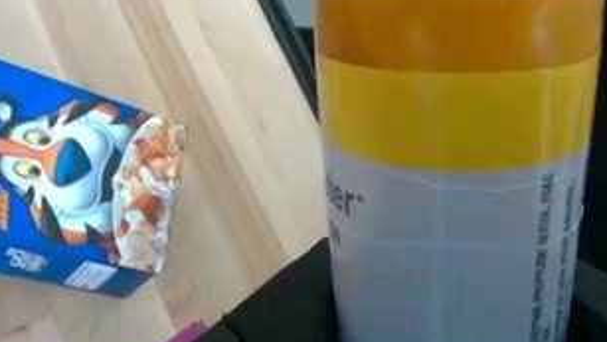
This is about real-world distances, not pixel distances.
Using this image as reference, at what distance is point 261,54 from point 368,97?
1.153ft

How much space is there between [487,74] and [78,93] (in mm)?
249

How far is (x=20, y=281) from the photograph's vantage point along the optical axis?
0.916ft

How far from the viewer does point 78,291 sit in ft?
0.951

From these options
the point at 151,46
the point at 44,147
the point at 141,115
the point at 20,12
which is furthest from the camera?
the point at 151,46

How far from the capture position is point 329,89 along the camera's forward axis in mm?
72

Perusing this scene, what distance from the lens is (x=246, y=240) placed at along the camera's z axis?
346 millimetres

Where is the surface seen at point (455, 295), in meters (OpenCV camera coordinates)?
(0.017, 0.014, 0.070)

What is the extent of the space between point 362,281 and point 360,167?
0.014m

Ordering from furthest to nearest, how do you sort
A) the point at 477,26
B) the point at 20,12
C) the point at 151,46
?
the point at 151,46 → the point at 20,12 → the point at 477,26

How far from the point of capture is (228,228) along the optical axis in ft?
1.126

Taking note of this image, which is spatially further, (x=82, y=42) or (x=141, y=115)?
(x=82, y=42)

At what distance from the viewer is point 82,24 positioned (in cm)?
34.8

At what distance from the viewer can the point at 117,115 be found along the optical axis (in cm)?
28.6

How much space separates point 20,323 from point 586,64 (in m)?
0.262

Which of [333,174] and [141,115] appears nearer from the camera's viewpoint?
[333,174]

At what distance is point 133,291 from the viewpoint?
29.1 cm

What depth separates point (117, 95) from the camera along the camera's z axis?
341 mm

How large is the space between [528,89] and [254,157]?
0.314m

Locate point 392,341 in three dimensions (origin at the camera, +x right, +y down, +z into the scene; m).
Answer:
(0.011, 0.020, 0.075)

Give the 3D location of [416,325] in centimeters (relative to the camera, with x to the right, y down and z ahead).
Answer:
(1.3, 1.8, 7.3)

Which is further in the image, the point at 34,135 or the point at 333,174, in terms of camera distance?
the point at 34,135
